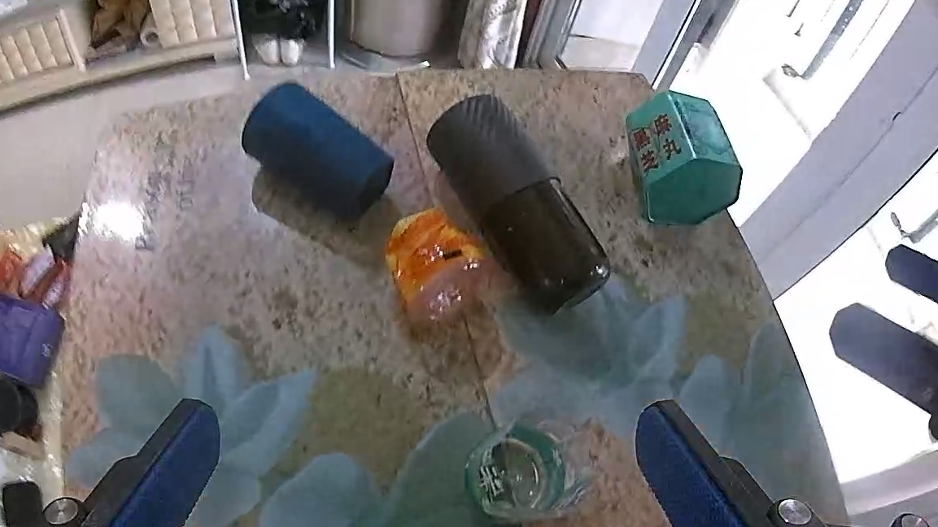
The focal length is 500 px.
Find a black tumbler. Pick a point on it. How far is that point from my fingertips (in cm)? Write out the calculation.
Where the fingertips would meet: at (434, 392), depth: about 13.1 cm
Black tumbler: at (538, 237), depth: about 35.2 cm
Forward = object depth - fingertip depth = 35.2 - 13.1 = 22.1 cm
Right of the fingertips: about 7.3 cm
Down from the fingertips: about -5.2 cm
Straight-line distance = sqrt(forward^2 + right^2 + down^2) = sqrt(22.1^2 + 7.3^2 + (-5.2)^2) = 23.8 cm
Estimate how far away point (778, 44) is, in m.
1.939
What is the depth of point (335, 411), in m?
0.330
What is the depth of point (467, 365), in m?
0.360
